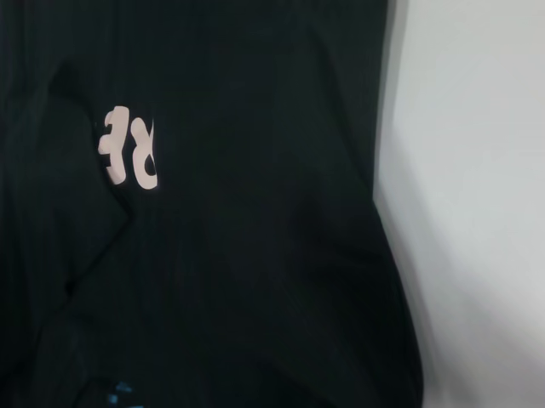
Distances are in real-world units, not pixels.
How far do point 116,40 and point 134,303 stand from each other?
18.2cm

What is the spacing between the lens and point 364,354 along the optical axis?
21.6 cm

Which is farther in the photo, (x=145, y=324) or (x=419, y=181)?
(x=145, y=324)

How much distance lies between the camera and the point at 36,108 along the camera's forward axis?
42.3cm

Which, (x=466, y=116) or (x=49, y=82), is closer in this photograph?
(x=466, y=116)

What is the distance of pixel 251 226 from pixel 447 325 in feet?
0.35

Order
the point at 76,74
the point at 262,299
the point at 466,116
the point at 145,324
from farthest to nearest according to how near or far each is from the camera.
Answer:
the point at 76,74
the point at 145,324
the point at 262,299
the point at 466,116

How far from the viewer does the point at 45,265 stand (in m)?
0.39

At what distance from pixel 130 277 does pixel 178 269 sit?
0.05 metres

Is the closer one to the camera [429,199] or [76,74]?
[429,199]

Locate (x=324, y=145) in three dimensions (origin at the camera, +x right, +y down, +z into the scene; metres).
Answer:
(0.022, -0.028, 0.238)

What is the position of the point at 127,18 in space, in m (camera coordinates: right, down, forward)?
(-0.102, -0.128, 0.356)

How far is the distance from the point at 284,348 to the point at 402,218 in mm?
82

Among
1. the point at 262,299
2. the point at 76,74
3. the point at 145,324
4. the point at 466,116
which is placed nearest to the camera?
the point at 466,116

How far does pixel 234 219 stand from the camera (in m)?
0.27

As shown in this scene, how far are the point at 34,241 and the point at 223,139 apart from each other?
215 mm

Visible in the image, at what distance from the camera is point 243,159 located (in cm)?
27.0

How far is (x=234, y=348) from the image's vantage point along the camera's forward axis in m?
0.26

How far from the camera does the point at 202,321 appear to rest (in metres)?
0.28

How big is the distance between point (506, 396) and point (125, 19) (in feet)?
1.05

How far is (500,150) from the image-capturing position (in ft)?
0.63

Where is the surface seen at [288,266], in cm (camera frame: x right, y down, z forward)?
(0.5, 2.9, 24.4)

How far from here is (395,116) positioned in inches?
8.72
